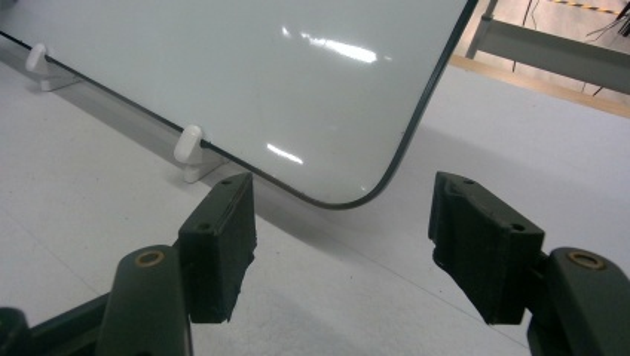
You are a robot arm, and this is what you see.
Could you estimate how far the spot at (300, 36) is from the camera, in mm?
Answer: 176 millimeters
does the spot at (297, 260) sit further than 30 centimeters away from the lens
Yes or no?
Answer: no
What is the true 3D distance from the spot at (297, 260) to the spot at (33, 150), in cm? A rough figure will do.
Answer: 19 centimeters
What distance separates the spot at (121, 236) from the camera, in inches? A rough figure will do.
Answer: 7 inches
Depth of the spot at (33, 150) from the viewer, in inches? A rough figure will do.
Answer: 8 inches
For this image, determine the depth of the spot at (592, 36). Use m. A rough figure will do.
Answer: 2.22 meters
